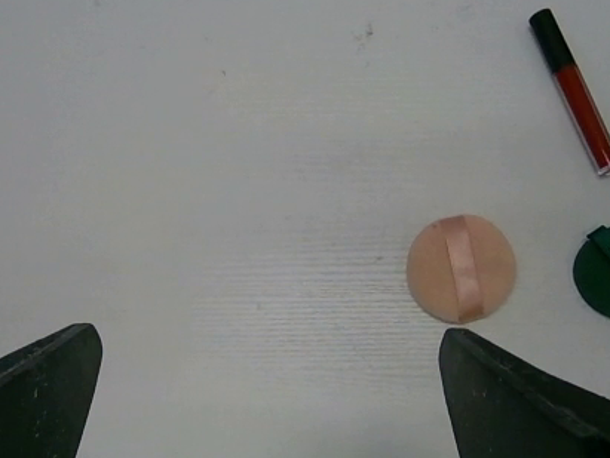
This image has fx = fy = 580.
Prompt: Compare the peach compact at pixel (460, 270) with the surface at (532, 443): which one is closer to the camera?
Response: Closer: the surface at (532, 443)

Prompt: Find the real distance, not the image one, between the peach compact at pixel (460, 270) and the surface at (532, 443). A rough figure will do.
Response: Estimated: 22 cm.

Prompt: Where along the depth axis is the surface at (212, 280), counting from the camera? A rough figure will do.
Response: It's about 34 cm away.

